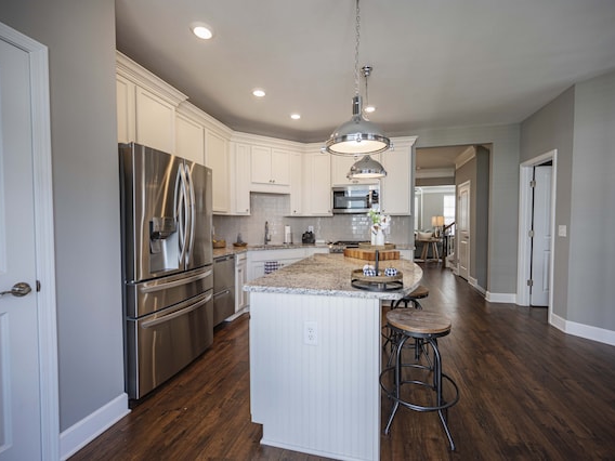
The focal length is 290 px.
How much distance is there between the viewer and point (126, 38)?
95.4 inches

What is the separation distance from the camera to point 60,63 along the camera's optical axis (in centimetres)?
160

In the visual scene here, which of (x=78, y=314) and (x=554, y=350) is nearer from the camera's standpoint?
(x=78, y=314)

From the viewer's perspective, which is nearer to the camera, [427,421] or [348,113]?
[427,421]

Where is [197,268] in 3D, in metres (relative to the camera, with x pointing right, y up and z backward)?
(-0.98, -0.34, -2.62)

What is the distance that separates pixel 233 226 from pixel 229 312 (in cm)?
145

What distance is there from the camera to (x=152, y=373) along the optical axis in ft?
6.95

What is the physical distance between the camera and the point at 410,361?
2.66m

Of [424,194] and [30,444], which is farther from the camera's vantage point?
[424,194]

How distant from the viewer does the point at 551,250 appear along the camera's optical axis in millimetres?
3560

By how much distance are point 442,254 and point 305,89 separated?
791 cm

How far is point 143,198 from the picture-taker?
80.1 inches

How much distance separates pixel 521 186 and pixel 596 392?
9.81ft

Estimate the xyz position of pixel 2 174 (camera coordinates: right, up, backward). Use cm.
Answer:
(-140, 26, -138)

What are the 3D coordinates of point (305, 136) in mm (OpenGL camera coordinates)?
(-16, 1645, -5082)

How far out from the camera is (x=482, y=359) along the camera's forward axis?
2630 millimetres

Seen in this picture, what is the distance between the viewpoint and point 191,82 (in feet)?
10.4

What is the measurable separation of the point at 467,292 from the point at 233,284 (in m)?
4.12

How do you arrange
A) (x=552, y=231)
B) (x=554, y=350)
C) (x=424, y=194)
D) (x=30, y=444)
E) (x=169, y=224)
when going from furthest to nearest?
(x=424, y=194) → (x=552, y=231) → (x=554, y=350) → (x=169, y=224) → (x=30, y=444)

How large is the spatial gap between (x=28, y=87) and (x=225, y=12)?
1.31 m

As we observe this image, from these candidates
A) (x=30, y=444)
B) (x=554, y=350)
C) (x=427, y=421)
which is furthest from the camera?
(x=554, y=350)

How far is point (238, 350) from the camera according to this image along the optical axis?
9.54ft

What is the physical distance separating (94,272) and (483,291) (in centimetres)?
549
